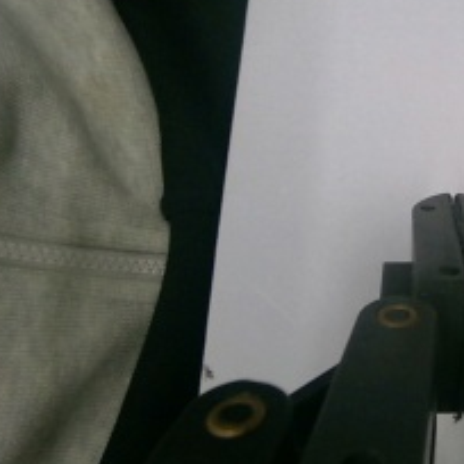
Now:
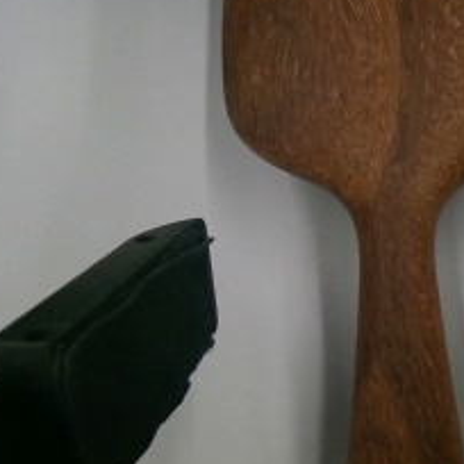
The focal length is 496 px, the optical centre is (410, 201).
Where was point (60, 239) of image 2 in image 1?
[361, 3]
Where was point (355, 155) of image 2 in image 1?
out of view
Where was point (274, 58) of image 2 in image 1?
out of view
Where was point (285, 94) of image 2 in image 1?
out of view
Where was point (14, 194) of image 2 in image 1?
out of view
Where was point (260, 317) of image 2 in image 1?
out of view
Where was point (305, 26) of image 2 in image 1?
out of view
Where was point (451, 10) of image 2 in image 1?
out of view
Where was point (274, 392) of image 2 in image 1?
out of view
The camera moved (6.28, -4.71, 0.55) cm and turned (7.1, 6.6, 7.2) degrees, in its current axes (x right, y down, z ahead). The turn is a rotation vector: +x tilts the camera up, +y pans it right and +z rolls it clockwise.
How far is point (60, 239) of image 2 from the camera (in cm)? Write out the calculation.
Match in image 1: (361, 3)
Lens distortion: small
Without the rotation = (361, 3) rotated by (-7.1, -6.6, -7.2) degrees = (285, 79)
Shift in x = 285 − 60 = 225 px
Pixels from centre = 285 − 410 = -125 px
Depth = (focal length × move right − pixels from centre × move ahead) / shift = (496 × 6.28 − (-125) × 0.55) / 225 = (3114.88 − (-68.75)) / 225 = 3183.63 / 225 = 14.1 cm
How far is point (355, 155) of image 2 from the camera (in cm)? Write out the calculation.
Match in image 1: out of view, so can't triangulate
Depth ≈ 11.0 cm
